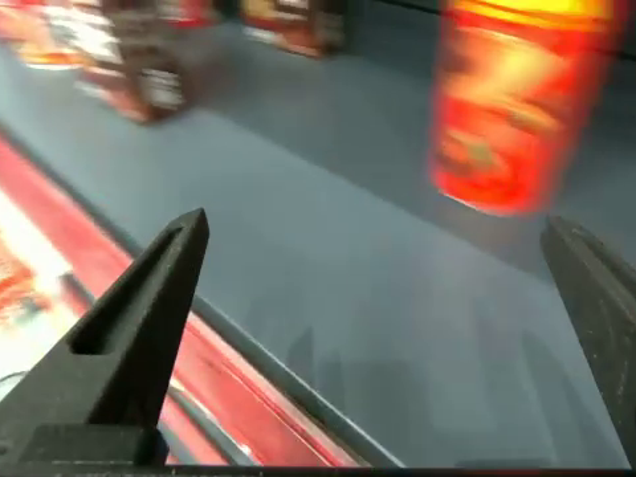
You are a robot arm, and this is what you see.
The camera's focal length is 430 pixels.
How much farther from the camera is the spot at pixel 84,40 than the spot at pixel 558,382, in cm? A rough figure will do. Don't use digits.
fifteen centimetres
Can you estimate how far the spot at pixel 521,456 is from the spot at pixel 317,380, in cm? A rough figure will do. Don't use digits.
nine centimetres
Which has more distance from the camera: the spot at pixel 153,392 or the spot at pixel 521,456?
the spot at pixel 521,456
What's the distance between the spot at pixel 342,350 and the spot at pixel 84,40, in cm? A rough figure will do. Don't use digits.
thirty-one centimetres
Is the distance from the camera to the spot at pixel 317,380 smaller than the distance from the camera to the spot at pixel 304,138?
yes
